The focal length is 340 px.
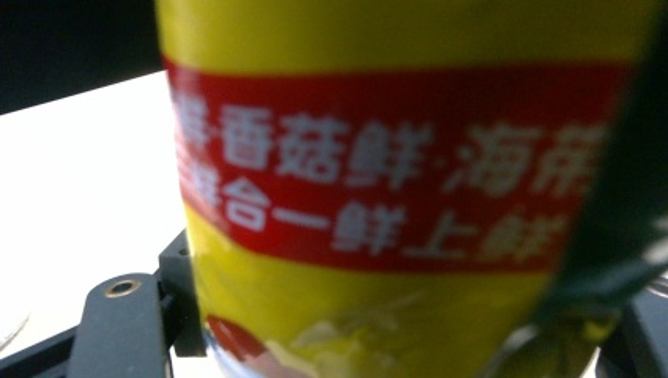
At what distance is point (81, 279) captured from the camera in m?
0.17

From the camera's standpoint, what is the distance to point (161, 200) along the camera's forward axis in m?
0.23

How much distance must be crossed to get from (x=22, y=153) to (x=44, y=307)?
0.744ft

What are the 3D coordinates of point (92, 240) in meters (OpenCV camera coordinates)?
(-0.143, 0.030, 0.202)

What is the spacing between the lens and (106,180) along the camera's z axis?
0.859 feet

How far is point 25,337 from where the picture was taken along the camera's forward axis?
0.14m

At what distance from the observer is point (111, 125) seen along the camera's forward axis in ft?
1.17

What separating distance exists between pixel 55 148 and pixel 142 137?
7.7cm

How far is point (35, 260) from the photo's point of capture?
19.0cm

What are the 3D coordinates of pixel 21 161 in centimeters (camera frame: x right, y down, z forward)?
(-27.3, -2.4, 29.8)

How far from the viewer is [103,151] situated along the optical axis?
30.5cm

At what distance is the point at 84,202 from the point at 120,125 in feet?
0.48

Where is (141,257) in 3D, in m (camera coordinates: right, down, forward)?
(-0.106, 0.038, 0.187)

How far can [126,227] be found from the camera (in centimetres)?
21.0

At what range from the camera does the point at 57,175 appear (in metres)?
0.27

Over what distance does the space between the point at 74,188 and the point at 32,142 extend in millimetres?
131

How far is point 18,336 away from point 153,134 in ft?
0.72

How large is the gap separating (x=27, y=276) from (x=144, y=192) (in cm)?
8.1
